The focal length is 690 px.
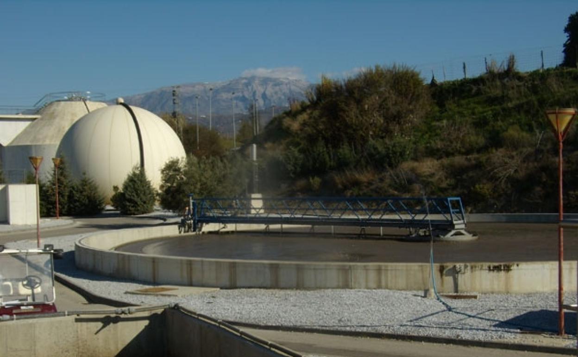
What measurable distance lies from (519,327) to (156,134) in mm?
42986

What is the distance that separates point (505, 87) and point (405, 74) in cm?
786

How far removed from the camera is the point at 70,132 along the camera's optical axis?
171 ft

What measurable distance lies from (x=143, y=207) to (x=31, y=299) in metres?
32.2

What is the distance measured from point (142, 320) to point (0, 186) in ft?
105

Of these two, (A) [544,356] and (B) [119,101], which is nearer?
(A) [544,356]

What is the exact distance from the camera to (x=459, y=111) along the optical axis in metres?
53.6

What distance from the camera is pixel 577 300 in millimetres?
13125

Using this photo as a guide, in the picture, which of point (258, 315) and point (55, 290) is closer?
point (258, 315)

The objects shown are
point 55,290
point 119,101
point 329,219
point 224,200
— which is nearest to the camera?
point 55,290

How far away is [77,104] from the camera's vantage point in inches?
2771

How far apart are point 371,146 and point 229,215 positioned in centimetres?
1632

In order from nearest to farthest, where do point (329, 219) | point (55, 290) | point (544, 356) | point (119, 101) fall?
point (544, 356), point (55, 290), point (329, 219), point (119, 101)

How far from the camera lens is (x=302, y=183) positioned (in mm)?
47156

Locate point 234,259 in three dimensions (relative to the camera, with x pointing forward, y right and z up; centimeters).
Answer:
(1714, -136, -202)

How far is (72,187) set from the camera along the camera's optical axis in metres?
44.4

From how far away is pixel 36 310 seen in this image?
1087 cm

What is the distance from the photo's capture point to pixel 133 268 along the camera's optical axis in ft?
59.3

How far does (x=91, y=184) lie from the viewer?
4475cm

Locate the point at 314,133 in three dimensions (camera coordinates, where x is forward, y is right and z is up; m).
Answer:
(54.12, 1.98, 3.50)

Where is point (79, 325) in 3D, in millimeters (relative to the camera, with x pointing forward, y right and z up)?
(10852, -3293, -2310)

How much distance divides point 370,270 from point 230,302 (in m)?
3.13
